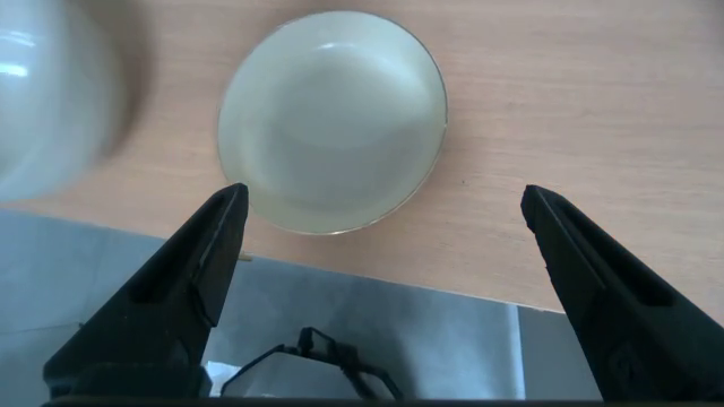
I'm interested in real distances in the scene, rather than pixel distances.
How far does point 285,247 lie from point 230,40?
16.9cm

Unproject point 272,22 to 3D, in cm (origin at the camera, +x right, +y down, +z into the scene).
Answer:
(-6.8, -13.9, 28.4)

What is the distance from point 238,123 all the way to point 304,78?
0.057 metres

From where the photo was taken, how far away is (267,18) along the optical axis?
11.24 inches

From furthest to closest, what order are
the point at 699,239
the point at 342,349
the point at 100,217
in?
the point at 342,349 → the point at 100,217 → the point at 699,239

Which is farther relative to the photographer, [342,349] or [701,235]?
[342,349]

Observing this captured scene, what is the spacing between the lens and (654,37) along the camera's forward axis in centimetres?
23.3

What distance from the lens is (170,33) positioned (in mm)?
301

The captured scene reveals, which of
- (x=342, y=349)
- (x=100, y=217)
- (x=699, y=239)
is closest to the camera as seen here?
(x=699, y=239)

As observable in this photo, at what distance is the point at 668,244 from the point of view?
0.696 ft

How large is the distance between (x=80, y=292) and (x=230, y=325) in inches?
16.08

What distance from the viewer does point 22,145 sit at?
0.270m

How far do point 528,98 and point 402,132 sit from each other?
0.084 meters

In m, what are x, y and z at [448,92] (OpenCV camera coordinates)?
(0.059, -0.074, 0.248)

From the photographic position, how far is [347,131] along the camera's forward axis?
0.846 feet

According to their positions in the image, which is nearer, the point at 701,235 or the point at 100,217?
the point at 701,235

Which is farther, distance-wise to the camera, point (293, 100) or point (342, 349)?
point (342, 349)

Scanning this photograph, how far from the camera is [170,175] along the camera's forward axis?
28.3cm

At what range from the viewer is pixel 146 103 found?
29.6cm

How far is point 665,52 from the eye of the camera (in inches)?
9.09

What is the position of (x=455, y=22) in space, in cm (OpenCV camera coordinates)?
(6.6, -12.6, 25.7)

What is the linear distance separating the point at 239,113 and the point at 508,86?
0.590ft

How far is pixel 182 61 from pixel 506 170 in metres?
0.259
